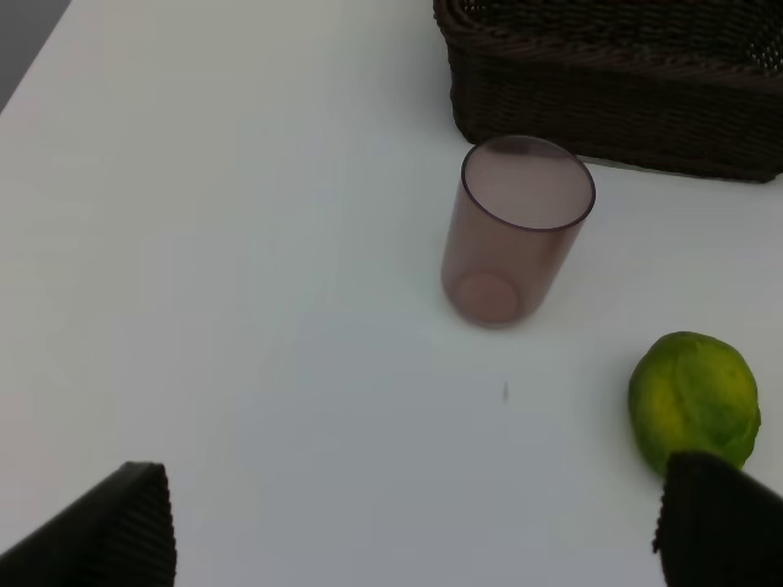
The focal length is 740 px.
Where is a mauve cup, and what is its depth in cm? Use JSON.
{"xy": [526, 195], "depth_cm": 40.5}
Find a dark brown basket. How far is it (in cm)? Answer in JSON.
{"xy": [662, 84], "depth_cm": 45.9}
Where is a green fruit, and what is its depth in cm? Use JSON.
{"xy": [691, 390], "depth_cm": 36.3}
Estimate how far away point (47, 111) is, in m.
0.499
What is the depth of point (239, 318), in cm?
42.2
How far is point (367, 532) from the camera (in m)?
0.357
